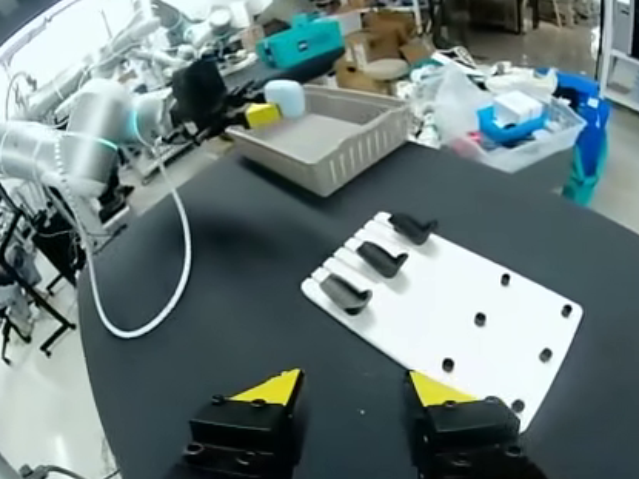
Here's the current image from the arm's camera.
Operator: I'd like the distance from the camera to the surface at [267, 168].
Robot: 25.7 in
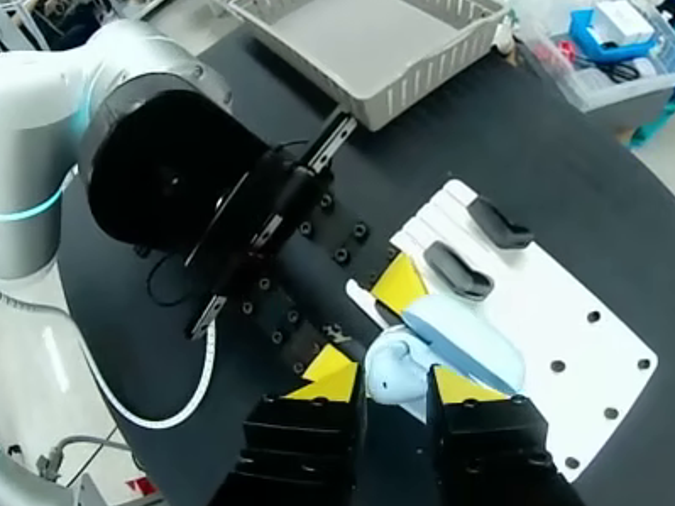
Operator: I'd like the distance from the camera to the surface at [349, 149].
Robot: 15.6 in
